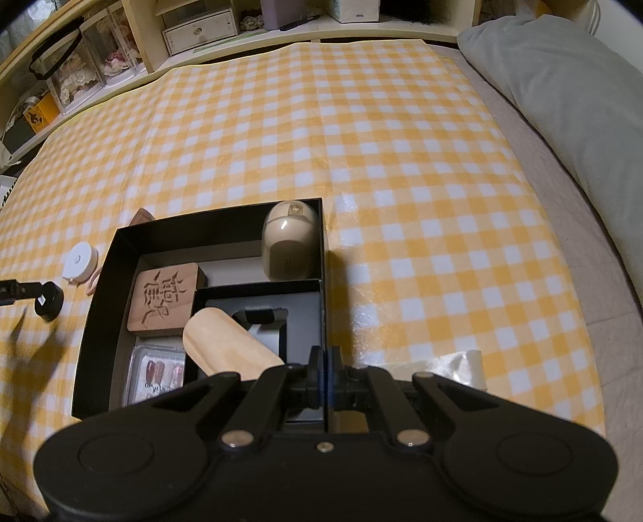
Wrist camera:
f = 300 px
Is it the spot at (267,289) or the spot at (143,217) that's farther from the camera?
(A) the spot at (267,289)
(B) the spot at (143,217)
Answer: (B) the spot at (143,217)
Is it the spot at (110,158) or the spot at (390,232) that's farther from the camera?
(A) the spot at (390,232)
(B) the spot at (110,158)
Answer: (B) the spot at (110,158)
Is it the box at (99,321) or the spot at (240,41) that's farther from the camera?
(A) the box at (99,321)
(B) the spot at (240,41)
Answer: (B) the spot at (240,41)
